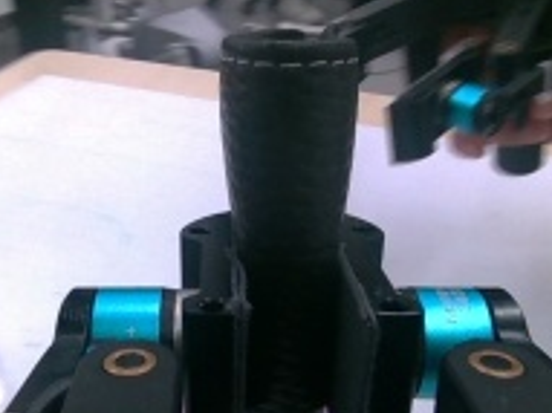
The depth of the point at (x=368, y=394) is 8.2 centimeters.
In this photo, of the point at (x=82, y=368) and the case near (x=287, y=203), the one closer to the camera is the point at (x=82, y=368).
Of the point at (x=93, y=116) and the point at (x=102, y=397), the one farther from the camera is the point at (x=93, y=116).
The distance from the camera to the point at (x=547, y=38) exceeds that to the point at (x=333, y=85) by 17.1 centimeters.
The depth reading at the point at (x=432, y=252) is 37.3 centimeters.
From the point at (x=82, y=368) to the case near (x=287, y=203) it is 3.7 centimeters.
